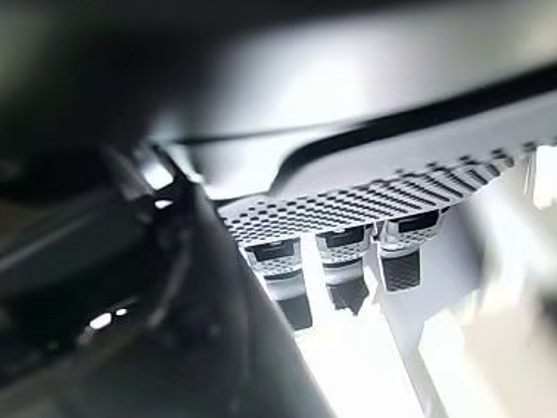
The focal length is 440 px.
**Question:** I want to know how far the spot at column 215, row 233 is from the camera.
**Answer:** 2.6 inches, roughly.

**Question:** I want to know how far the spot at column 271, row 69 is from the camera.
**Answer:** 2.3 inches, roughly.

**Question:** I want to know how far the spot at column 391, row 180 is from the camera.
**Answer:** 3.6 inches, roughly.

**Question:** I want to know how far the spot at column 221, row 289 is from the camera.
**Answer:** 2.5 inches, roughly.

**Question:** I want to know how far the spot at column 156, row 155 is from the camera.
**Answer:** 2.6 inches, roughly.

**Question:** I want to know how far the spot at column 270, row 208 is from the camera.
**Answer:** 3.5 inches, roughly.

